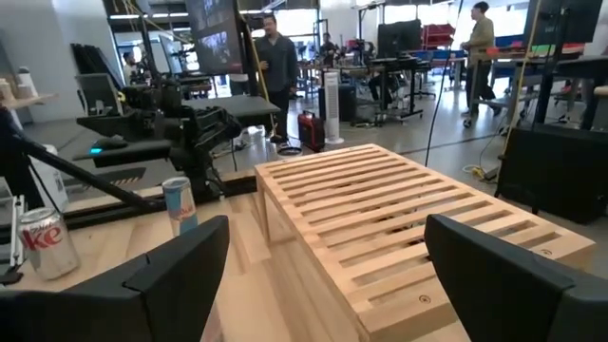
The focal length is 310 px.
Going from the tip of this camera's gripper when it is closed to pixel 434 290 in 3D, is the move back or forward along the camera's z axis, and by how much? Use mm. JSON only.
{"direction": "forward", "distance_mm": 145}

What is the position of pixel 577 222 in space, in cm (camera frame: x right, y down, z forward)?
(182.4, 33.0, 202.3)

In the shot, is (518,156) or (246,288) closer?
(246,288)

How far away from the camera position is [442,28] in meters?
4.851

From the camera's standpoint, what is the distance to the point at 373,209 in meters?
0.389

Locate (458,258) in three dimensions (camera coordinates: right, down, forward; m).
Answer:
(0.045, 0.025, 0.088)

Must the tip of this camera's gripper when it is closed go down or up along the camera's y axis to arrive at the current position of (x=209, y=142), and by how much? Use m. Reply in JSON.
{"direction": "up", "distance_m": 0.104}

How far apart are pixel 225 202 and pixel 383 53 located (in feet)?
15.452

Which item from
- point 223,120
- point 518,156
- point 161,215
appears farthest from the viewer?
point 518,156

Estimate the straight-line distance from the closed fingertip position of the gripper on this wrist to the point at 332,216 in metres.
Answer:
0.272

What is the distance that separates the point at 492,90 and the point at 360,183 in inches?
173.98

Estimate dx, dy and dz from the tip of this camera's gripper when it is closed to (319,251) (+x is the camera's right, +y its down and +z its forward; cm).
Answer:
(0.8, 6.1, 20.5)

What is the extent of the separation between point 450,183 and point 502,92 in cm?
463.3

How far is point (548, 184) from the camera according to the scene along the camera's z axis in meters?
2.083

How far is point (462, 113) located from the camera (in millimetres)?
4921

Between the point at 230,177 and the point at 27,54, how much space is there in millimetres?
5444

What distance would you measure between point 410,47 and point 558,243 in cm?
491.0

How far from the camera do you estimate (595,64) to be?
7.830 feet

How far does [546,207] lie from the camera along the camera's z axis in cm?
212.6

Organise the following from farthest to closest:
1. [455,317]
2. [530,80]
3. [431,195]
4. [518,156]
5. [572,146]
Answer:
[530,80], [518,156], [572,146], [431,195], [455,317]

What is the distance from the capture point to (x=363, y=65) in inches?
194.72

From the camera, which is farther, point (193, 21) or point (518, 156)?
point (518, 156)

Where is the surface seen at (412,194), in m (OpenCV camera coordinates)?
(0.150, 0.029, 0.416)

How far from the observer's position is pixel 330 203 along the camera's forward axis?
0.406 metres

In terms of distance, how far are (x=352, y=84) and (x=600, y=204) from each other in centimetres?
349.3

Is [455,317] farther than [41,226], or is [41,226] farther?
[41,226]

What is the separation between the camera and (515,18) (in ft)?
13.034
